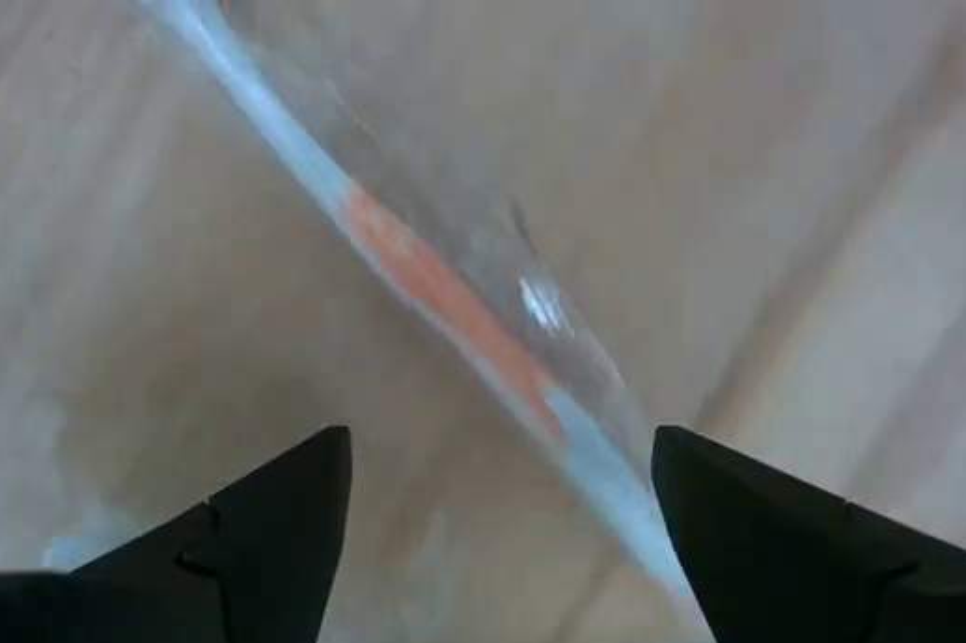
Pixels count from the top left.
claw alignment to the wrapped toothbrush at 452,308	0.9 cm left, then 2.2 cm up
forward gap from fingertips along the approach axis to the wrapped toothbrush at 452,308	1.5 cm
